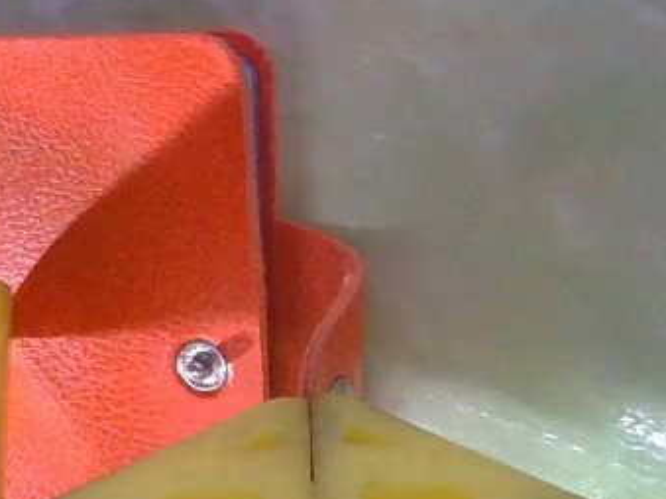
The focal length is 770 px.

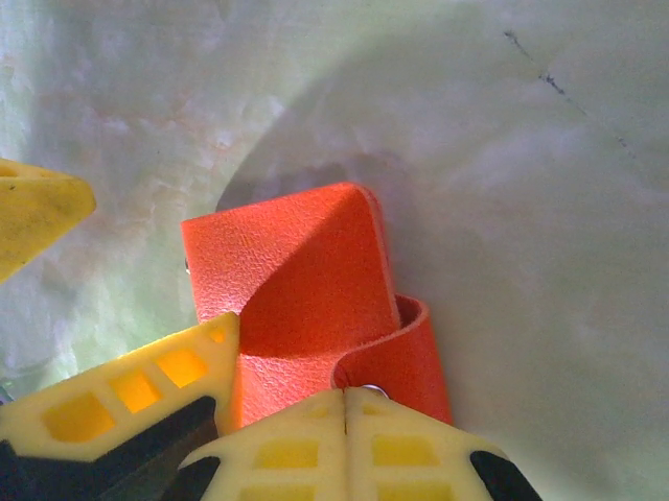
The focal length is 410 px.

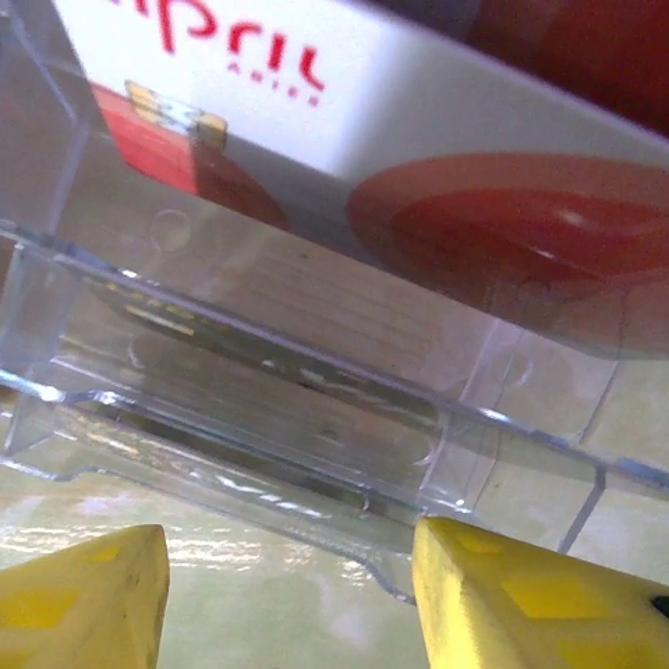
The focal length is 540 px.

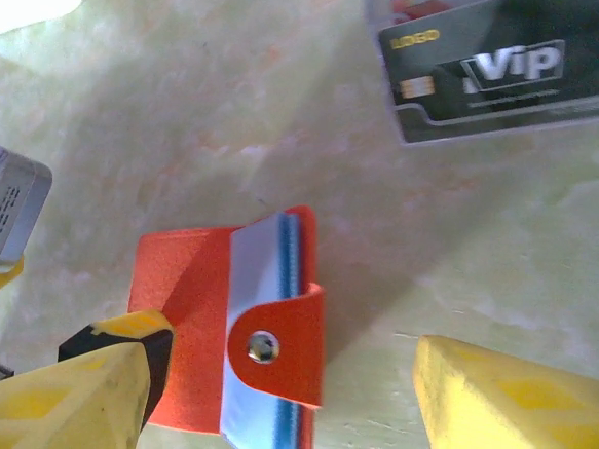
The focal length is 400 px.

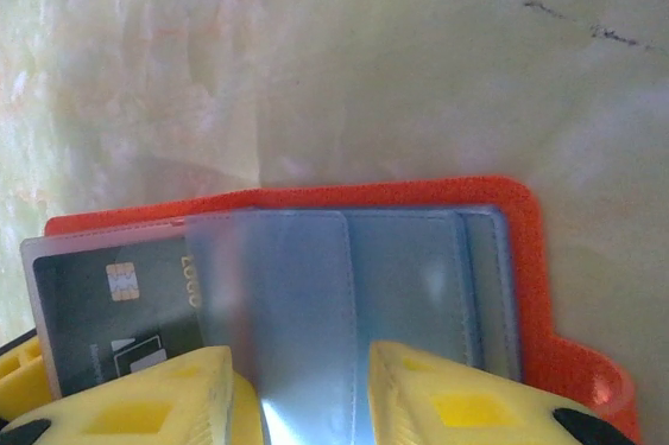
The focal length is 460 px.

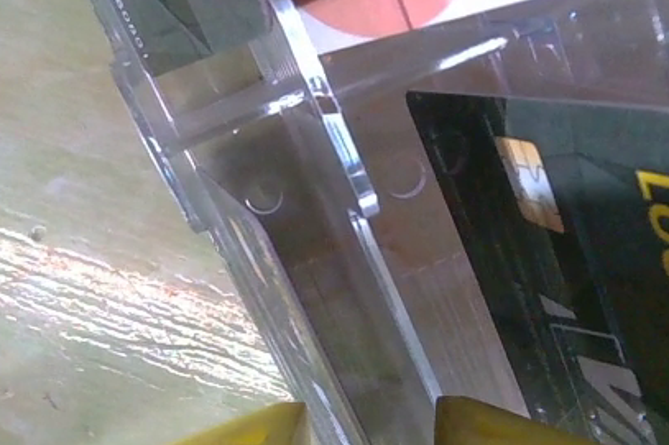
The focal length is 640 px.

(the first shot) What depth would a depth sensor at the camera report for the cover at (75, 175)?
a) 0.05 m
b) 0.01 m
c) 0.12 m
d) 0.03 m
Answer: c)
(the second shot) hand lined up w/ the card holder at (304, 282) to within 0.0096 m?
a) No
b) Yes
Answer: a)
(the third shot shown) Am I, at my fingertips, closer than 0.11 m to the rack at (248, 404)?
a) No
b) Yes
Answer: b)
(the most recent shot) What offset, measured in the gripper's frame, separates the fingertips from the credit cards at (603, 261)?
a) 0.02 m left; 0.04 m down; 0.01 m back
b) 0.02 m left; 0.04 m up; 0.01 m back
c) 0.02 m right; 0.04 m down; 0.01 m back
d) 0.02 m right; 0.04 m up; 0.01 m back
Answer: d)
